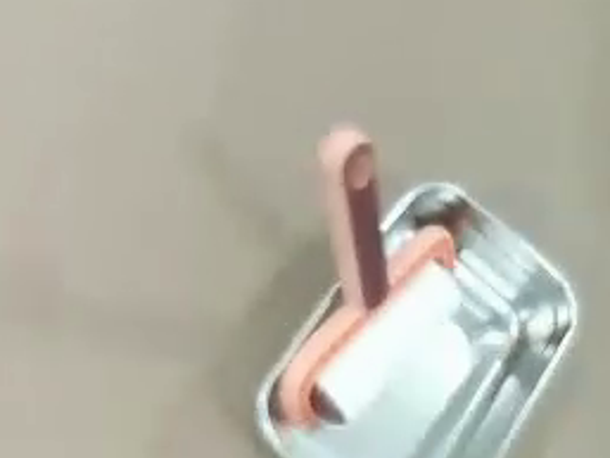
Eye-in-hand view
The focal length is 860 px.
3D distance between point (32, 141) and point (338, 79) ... 19.6 centimetres
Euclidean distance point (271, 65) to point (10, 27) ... 16.4 centimetres
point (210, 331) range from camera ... 47.3 centimetres
